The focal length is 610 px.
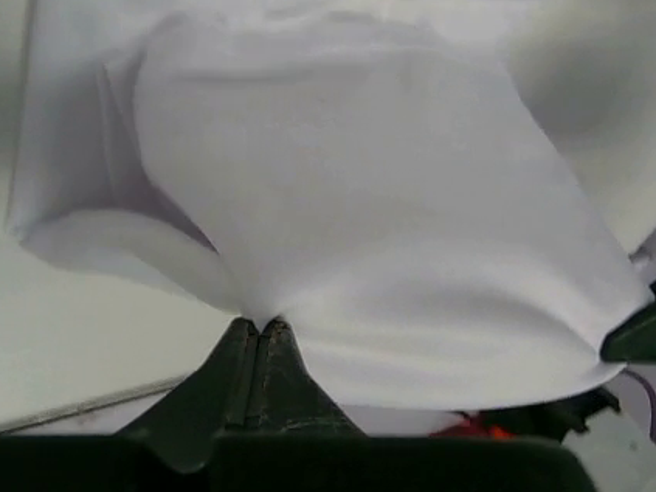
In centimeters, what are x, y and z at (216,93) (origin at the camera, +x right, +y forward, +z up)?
(-4.3, 23.3, 5.8)

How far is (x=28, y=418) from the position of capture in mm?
368

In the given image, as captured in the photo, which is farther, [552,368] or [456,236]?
[552,368]

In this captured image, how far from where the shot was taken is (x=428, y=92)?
243 mm

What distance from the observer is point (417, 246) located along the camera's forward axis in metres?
0.197

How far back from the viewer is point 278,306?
0.495 ft

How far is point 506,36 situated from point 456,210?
0.560 ft

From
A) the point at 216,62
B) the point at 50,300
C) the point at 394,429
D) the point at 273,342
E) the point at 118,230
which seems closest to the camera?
the point at 273,342

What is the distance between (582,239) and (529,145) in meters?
0.042

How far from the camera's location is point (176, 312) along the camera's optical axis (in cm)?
36.8

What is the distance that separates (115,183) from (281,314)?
14.7 cm

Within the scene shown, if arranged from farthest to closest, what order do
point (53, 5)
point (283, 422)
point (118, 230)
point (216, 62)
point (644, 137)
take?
point (644, 137), point (118, 230), point (216, 62), point (53, 5), point (283, 422)

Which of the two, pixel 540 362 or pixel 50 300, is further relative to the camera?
pixel 50 300

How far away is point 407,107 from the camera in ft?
0.776

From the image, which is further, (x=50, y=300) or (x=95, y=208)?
(x=50, y=300)

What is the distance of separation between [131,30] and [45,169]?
2.78 inches

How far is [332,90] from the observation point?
0.237m

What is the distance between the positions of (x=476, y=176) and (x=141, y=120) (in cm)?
12.9

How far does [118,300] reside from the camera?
13.18 inches

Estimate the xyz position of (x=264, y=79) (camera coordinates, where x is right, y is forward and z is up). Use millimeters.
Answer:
(-25, 238, 65)

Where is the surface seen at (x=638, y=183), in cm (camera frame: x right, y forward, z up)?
(28.7, 58.5, 5.7)

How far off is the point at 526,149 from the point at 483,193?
0.032 meters

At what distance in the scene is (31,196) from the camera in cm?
25.6
